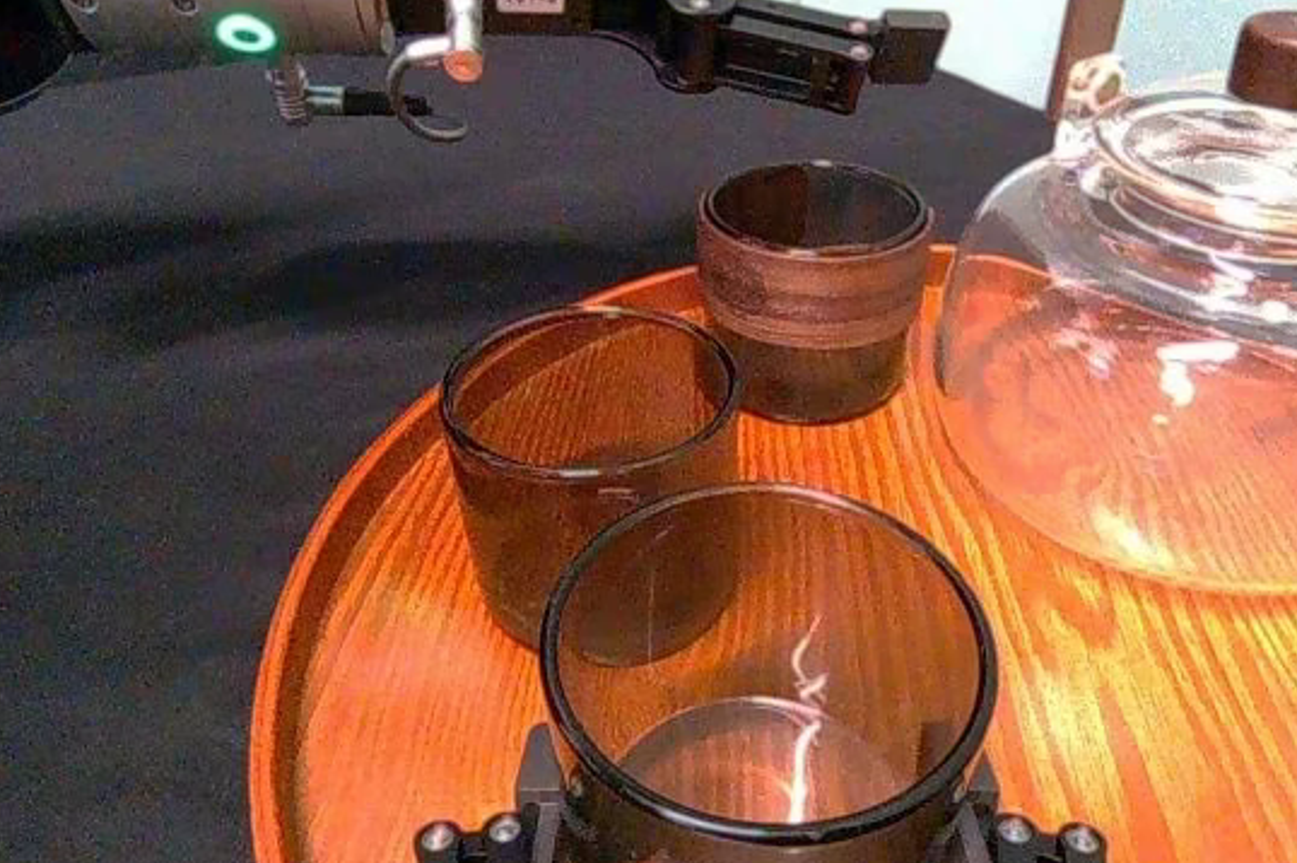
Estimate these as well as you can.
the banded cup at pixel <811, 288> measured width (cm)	6.7
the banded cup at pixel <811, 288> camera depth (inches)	10.5
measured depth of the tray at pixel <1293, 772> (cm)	19.8
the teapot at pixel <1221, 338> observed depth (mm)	205
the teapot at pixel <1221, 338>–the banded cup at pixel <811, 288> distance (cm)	10.6
